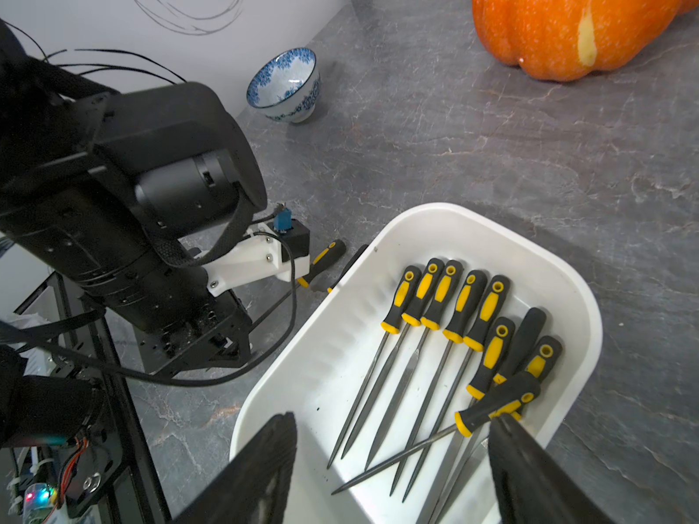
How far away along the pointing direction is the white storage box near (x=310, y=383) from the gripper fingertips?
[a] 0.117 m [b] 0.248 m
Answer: [a]
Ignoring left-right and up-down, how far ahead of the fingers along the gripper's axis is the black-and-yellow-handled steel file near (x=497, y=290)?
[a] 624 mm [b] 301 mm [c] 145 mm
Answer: [c]
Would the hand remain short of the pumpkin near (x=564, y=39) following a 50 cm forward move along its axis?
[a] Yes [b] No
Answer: [b]
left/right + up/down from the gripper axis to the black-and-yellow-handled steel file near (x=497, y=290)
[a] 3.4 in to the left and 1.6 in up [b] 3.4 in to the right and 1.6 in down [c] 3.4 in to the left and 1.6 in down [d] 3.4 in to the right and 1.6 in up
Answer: [b]
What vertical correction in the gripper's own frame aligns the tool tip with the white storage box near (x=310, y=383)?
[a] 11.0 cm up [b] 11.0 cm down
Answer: [b]
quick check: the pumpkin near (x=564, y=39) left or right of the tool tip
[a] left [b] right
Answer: [b]
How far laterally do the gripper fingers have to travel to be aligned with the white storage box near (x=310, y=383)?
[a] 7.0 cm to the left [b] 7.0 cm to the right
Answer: [a]
